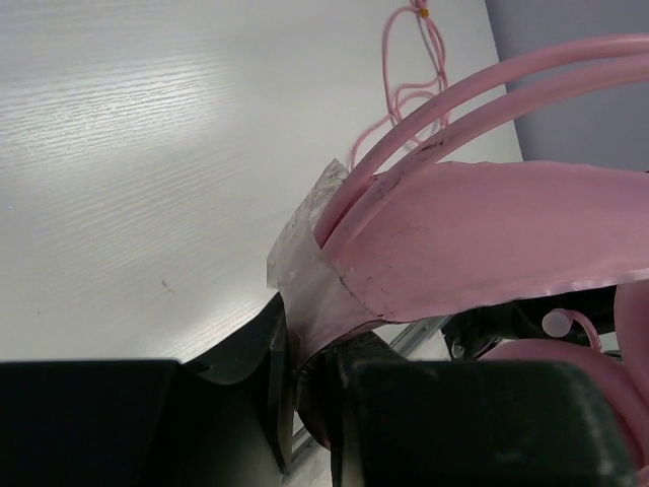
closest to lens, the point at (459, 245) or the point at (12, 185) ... the point at (459, 245)
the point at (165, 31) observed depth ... 0.322 metres
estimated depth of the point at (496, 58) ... 0.684 metres
